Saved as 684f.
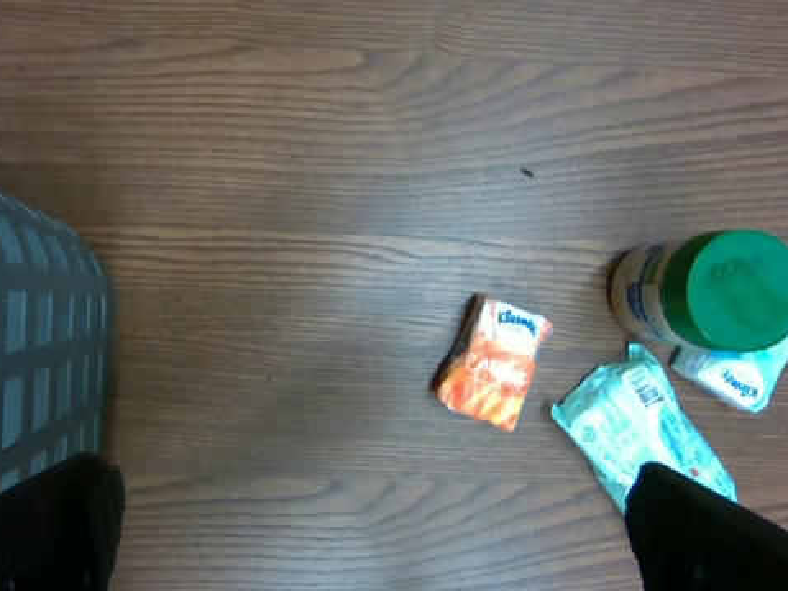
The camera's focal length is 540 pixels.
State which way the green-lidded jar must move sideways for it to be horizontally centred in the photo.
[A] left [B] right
A
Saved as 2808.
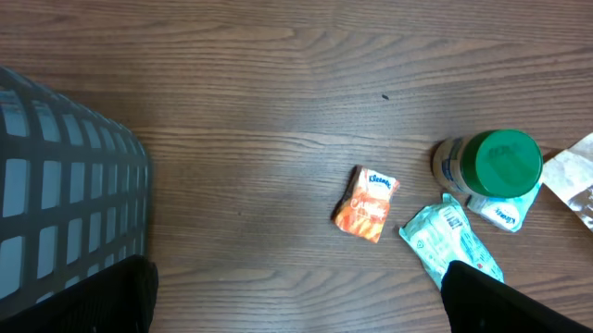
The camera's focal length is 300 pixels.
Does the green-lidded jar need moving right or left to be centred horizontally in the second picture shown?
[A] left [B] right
A
